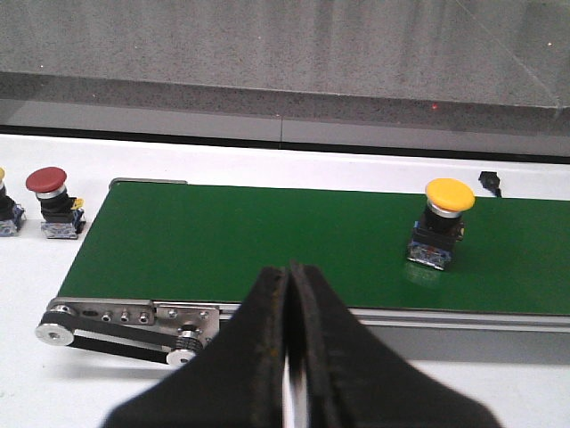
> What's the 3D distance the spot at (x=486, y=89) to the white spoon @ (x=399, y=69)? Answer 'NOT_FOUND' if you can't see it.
NOT_FOUND
> does the spot at (x=519, y=278) sit further than 0.73 m away from the lens
(Y/N)
N.
> Point to a yellow button, then give the depth in m. Answer 'NOT_FOUND' if you can't see it.
(x=443, y=218), 0.360 m
> At what distance from the camera does the spot at (x=224, y=302) appear?
0.347 m.
